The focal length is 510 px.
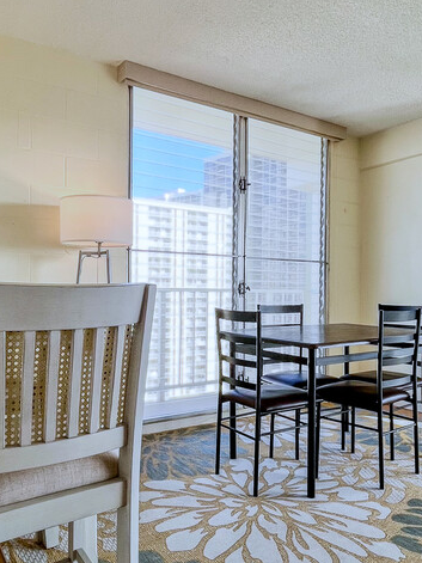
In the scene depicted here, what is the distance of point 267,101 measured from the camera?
174 inches

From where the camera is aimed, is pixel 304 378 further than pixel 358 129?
No

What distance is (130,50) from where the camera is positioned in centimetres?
359

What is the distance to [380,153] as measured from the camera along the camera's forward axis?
4974 mm

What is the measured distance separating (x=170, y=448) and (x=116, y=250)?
1.41m

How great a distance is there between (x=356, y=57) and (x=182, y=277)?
76.2 inches

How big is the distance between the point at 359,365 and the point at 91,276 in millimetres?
2839

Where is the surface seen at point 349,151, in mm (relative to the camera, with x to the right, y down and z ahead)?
(1369, -1247, 5120)

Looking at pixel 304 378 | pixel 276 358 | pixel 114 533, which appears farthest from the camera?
pixel 304 378

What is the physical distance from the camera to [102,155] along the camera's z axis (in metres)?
3.69

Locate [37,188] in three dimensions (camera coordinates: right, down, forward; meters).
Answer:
(-1.09, -0.57, 3.45)

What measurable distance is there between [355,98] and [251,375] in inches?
95.8

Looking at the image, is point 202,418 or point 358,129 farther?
point 358,129

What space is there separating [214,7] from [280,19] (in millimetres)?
386

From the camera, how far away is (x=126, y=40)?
345 centimetres

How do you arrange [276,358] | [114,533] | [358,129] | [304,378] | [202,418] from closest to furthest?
[114,533], [276,358], [304,378], [202,418], [358,129]

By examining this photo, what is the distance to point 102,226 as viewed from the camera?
3.02m

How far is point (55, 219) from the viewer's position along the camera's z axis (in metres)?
3.50

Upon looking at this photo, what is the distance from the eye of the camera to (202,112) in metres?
4.19

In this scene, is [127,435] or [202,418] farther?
[202,418]

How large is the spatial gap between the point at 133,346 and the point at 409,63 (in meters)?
3.28

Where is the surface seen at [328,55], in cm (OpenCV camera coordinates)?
(79, -147, 355)

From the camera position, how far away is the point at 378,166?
16.5 ft
